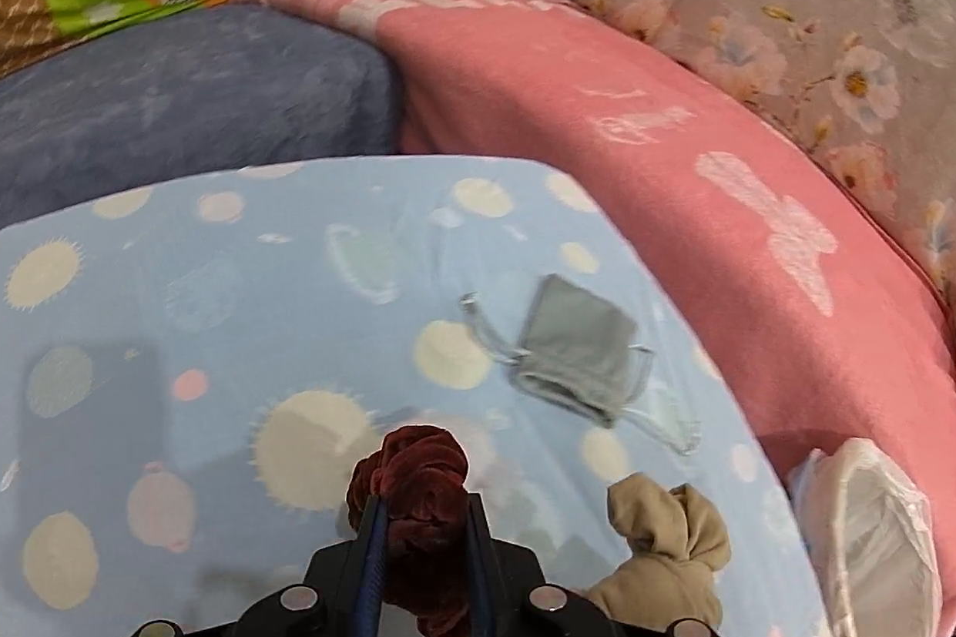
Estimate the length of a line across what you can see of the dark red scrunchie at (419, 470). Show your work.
Real size ≈ 5.0 cm
Edges: (406, 426), (409, 611)
Apparent size = √((409 - 406)² + (611 - 426)²) = 185 px
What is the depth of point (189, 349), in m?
0.238
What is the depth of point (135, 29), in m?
0.499
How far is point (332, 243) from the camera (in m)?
0.297
